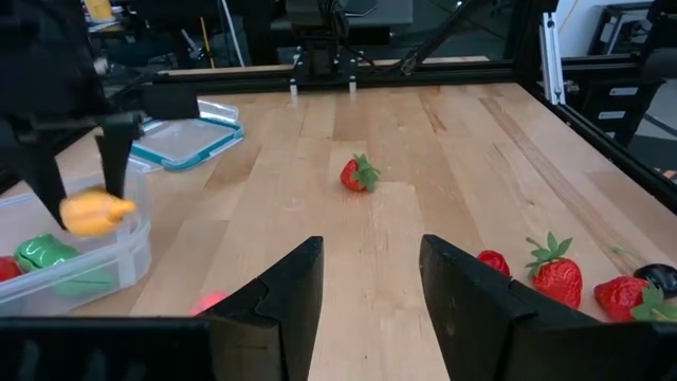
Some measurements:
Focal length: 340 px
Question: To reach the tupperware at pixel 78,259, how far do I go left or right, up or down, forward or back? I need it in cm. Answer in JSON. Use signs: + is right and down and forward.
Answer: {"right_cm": -19.0, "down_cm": 6.5, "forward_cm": 10.5}

